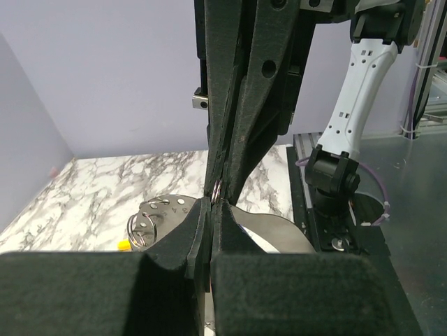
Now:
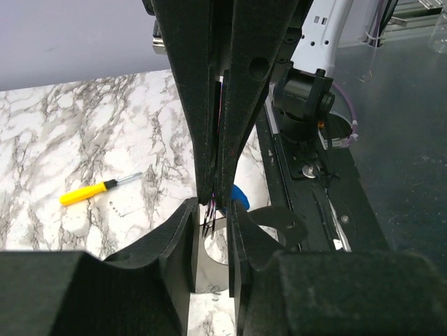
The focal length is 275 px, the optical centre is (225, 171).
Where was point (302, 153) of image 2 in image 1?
[332, 227]
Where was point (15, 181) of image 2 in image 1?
[87, 226]
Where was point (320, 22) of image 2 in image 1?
[344, 116]
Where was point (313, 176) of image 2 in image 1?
[342, 248]
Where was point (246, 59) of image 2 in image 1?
moved
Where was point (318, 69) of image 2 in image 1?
[342, 152]
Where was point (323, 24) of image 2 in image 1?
[346, 117]
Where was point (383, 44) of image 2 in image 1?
[418, 137]
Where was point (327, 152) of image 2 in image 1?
[357, 228]
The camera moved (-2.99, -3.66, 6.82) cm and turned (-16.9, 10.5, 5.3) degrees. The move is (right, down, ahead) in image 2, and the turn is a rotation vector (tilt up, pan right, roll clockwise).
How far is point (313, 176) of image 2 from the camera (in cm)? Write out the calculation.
Same point in image 1: (342, 248)
Lens distortion: small
Without the rotation = (342, 248) rotated by (16.9, -10.5, -5.3) degrees = (286, 155)
Disparity in x = 286 - 313 = -27 px
Pixels from centre = 286 - 225 = 61 px
Depth = (focal length * move right - pixels from centre * move ahead) / disparity = (275 * (-2.99) - 61 * 6.82) / (-27) = (-822.25 - 416.02) / (-27) = -1238.27 / (-27) = 45.9 cm
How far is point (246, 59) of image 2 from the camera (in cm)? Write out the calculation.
Same point in image 1: it moved, so can't triangulate
Estimated depth ≈ 10.3 cm
